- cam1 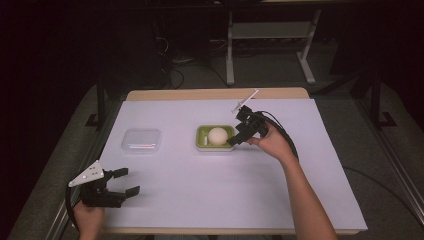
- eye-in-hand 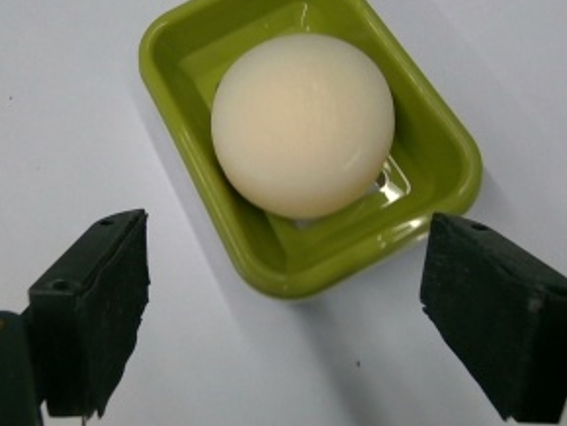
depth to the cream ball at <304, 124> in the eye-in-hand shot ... 14.6 cm
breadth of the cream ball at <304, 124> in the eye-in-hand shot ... 6.5 cm
